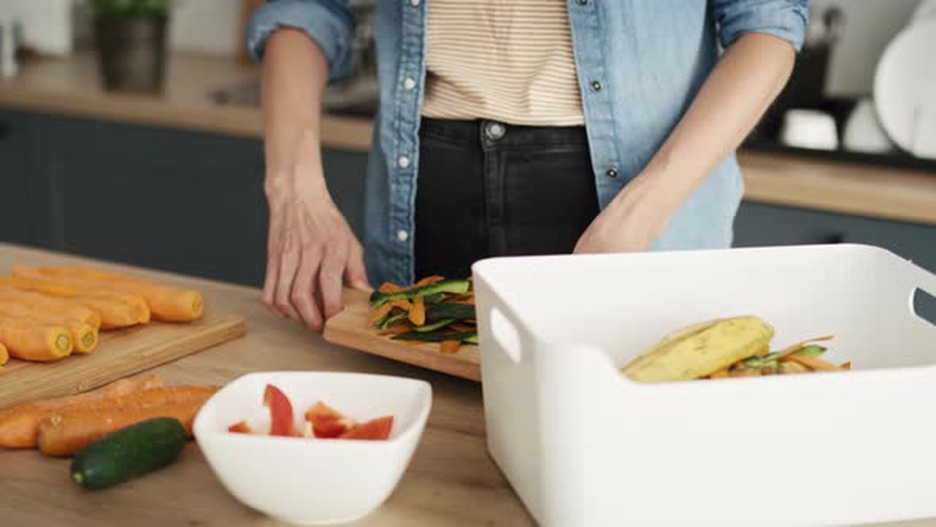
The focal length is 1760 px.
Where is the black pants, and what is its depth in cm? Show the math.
Location: (498, 192)
Opposite edges: (416, 213), (590, 170)
Size in the image = sqrt((590 - 416)^2 + (213 - 170)^2) = 179 px
True size ≈ 18.4 cm
Distance = focal length * true size / size in the image = 1760 * 18.4 / 179 = 180.9 cm
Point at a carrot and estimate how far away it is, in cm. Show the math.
Location: (132, 284)
Opposite edges: (16, 267), (203, 310)
Size in the image = sqrt((203 - 16)^2 + (310 - 267)^2) = 192 px
True size ≈ 17.9 cm
Distance = focal length * true size / size in the image = 1760 * 17.9 / 192 = 164.1 cm
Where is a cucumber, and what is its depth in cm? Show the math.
Location: (129, 453)
Opposite edges: (72, 476), (184, 430)
Size in the image = sqrt((184 - 72)^2 + (476 - 430)^2) = 121 px
True size ≈ 9.1 cm
Distance = focal length * true size / size in the image = 1760 * 9.1 / 121 = 132.4 cm
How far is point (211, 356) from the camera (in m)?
1.583
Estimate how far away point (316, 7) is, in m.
1.864
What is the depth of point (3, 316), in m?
1.550
